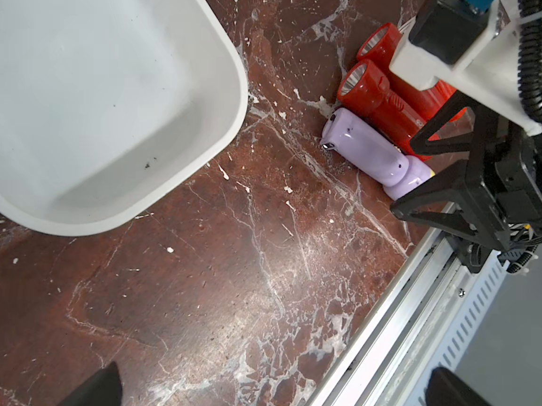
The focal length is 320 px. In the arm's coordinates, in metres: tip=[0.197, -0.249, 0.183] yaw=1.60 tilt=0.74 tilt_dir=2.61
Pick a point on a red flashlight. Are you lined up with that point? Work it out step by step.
Red flashlight: at (427, 101)
Going straight down, the gripper lands at: (177, 303)
Error right in the image ≈ 0.251 m
Error up in the image ≈ 0.189 m
Image right, in the arm's axes = (cos(yaw), sin(yaw)) = (cos(1.60), sin(1.60)) = (-0.029, 1.000)
Image up, in the arm's axes = (-sin(yaw), cos(yaw)) = (-1.000, -0.029)
Move = error right × image right + error up × image up = 0.251 × (-0.029, 1.000) + 0.189 × (-1.000, -0.029) = (-0.196, 0.246) m
Goal = tip + move = (0.197, -0.249) + (-0.196, 0.246) = (0.001, -0.003) m
Length of the move = √((-0.196)² + 0.246²) = 0.315 m
Lined up (within 0.02 m)? 0.315 ≥ 0.02, so no
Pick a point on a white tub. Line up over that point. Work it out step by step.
White tub: at (44, 40)
Going straight down, the gripper lands at: (177, 303)
Error right in the image ≈ -0.100 m
Error up in the image ≈ 0.176 m
Image right, in the arm's axes = (cos(yaw), sin(yaw)) = (cos(1.60), sin(1.60)) = (-0.029, 1.000)
Image up, in the arm's axes = (-sin(yaw), cos(yaw)) = (-1.000, -0.029)
Move = error right × image right + error up × image up = -0.100 × (-0.029, 1.000) + 0.176 × (-1.000, -0.029) = (-0.173, -0.105) m
Goal = tip + move = (0.197, -0.249) + (-0.173, -0.105) = (0.024, -0.354) m
Length of the move = √((-0.173)² + (-0.105)²) = 0.202 m
Lined up before moving (within 0.02 m)? 0.202 ≥ 0.02, so no
